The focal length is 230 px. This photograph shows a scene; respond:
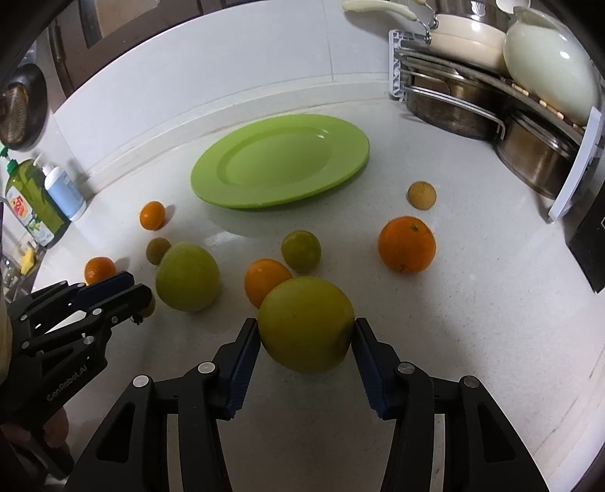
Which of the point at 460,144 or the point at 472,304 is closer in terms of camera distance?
the point at 472,304

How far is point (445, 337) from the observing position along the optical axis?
5.16 inches

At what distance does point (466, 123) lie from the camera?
264 millimetres

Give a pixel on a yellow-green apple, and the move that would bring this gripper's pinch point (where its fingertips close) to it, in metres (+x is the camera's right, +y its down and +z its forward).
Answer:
(306, 324), offset (-0.001, -0.009, -0.033)

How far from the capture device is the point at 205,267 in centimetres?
14.8

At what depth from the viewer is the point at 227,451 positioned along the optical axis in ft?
0.342

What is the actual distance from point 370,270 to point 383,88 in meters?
0.446

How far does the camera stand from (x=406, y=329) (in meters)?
0.140

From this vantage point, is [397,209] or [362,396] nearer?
[362,396]

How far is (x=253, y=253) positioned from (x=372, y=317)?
4.30 inches

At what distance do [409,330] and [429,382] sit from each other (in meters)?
0.080

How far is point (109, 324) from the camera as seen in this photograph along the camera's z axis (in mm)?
107

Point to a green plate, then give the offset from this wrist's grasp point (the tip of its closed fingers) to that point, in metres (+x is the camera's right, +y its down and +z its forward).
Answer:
(212, 182), offset (-0.110, -0.127, 0.115)

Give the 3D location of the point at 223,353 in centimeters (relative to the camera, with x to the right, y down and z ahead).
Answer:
(-3.4, 3.8, 8.6)

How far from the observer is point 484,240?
17.0 centimetres

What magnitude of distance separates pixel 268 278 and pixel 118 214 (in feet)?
1.056

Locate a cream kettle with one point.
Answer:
(548, 64)

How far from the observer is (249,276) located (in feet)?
0.490

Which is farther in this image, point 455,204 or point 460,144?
point 460,144

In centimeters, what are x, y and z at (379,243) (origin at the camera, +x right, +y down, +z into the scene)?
(5.2, -1.2, 16.1)
